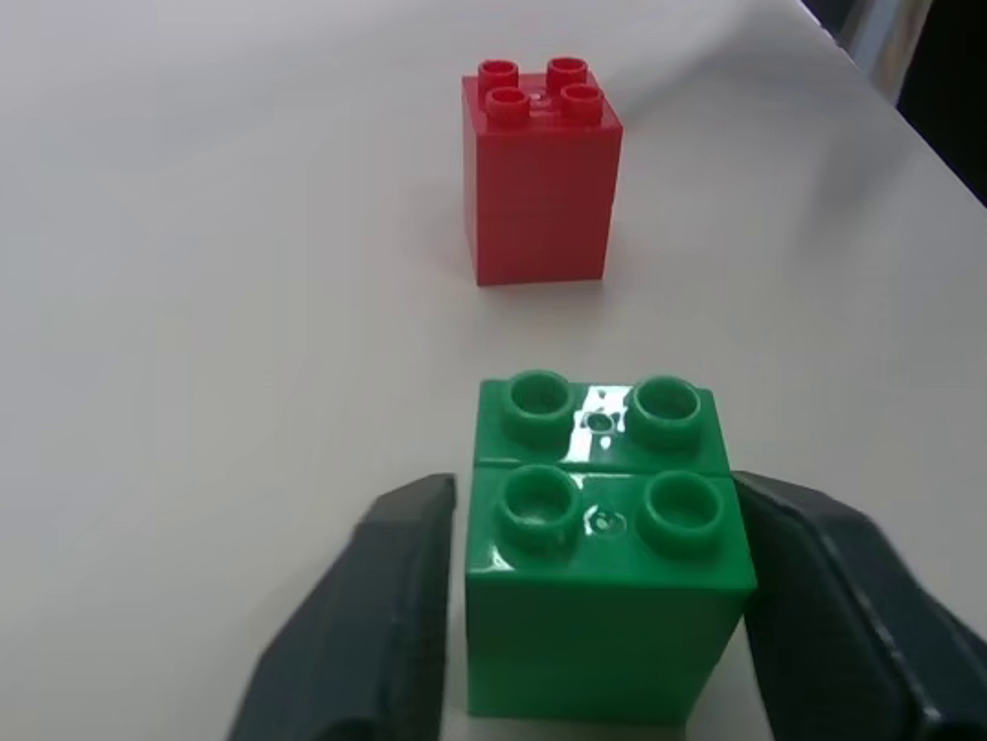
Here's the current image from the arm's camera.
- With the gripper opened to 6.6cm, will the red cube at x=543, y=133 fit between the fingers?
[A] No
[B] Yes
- B
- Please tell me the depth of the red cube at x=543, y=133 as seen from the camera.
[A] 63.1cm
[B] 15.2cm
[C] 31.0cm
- B
